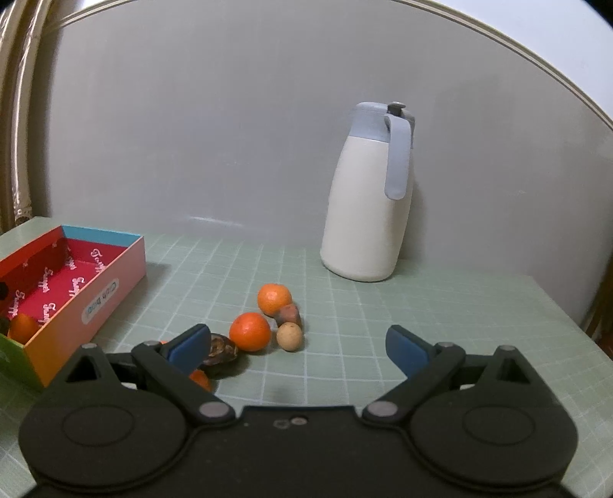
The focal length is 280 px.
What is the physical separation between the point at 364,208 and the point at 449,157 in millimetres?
251

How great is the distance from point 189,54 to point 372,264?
1.668ft

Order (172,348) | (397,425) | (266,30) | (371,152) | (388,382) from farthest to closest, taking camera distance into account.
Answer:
(266,30), (371,152), (388,382), (172,348), (397,425)

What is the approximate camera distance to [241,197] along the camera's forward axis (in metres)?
0.513

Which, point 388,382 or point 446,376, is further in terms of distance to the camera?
point 388,382

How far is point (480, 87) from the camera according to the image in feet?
1.311

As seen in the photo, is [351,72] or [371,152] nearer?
[371,152]

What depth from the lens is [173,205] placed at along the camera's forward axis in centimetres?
51.9

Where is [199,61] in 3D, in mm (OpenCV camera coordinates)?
(-192, -374, 406)

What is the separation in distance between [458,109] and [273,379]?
0.547m

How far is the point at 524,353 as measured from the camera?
29.0 cm

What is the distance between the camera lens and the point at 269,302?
0.992 ft

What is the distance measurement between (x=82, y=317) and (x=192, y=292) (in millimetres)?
150

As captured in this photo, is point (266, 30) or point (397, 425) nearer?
point (397, 425)

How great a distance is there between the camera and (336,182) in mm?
403

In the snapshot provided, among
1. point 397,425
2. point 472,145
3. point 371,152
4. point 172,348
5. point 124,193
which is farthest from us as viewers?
point 124,193

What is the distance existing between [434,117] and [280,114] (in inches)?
11.26

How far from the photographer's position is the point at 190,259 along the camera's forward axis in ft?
1.358

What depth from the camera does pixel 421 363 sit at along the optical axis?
0.316ft

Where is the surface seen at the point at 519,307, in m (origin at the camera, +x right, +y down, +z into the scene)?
(0.407, 0.086, 0.407)

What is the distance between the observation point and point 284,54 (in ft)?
1.328

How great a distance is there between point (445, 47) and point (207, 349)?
0.609 metres

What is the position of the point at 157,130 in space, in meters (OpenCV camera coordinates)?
(-0.283, -0.255, 0.460)
